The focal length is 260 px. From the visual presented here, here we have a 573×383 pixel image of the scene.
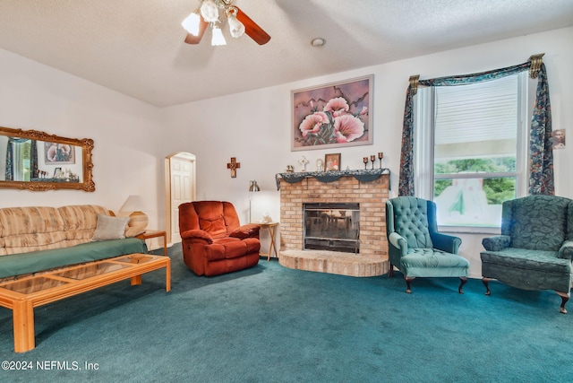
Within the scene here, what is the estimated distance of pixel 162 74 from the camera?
161 inches

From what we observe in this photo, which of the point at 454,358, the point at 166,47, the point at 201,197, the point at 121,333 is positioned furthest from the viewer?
the point at 201,197

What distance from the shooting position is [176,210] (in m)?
5.73

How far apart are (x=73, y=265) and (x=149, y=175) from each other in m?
2.57

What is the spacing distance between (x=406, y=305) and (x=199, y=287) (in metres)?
2.26

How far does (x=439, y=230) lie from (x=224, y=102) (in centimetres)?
419

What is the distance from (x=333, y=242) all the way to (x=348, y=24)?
9.57 ft

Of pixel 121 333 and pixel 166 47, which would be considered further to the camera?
pixel 166 47

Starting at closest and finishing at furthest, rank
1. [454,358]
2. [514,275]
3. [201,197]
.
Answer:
[454,358] → [514,275] → [201,197]

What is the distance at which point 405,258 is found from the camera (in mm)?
2871

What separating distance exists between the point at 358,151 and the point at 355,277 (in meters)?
1.83

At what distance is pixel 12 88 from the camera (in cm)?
345

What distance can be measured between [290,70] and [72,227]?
3839mm

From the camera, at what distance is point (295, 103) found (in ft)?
14.4

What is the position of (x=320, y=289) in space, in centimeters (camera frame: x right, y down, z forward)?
(39, 112, 303)

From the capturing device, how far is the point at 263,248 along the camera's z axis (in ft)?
15.2

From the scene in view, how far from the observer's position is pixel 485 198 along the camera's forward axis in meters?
3.47

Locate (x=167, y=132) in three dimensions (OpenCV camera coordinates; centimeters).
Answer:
(-250, -124, 555)

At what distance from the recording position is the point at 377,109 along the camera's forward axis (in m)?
3.88

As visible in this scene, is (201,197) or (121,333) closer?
(121,333)

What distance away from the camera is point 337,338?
6.51 ft

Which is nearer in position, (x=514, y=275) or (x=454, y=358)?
(x=454, y=358)

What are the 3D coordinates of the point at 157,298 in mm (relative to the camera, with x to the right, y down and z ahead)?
(-1356, 1116, 2764)
